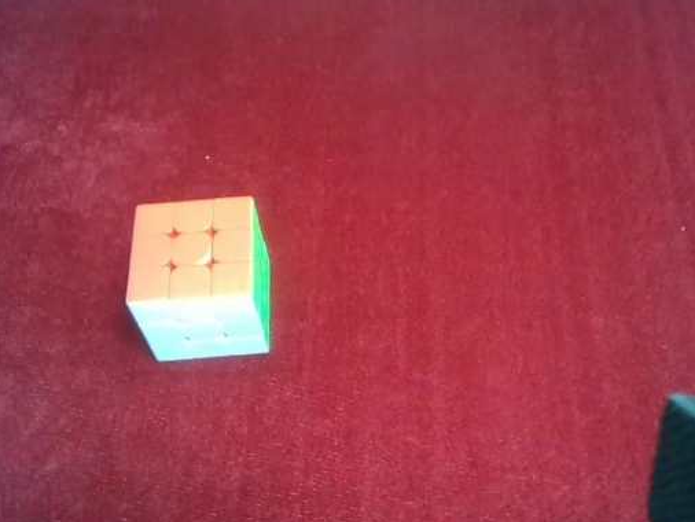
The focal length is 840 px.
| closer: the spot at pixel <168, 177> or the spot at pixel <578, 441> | spot at pixel <578, 441> |
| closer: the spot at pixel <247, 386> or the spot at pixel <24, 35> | spot at pixel <247, 386> |
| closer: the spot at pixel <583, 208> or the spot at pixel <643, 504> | spot at pixel <643, 504> |
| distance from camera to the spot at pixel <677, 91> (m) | 0.486 |
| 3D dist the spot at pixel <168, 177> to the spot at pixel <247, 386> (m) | 0.141 |
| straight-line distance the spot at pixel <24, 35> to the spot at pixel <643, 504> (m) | 0.456 |
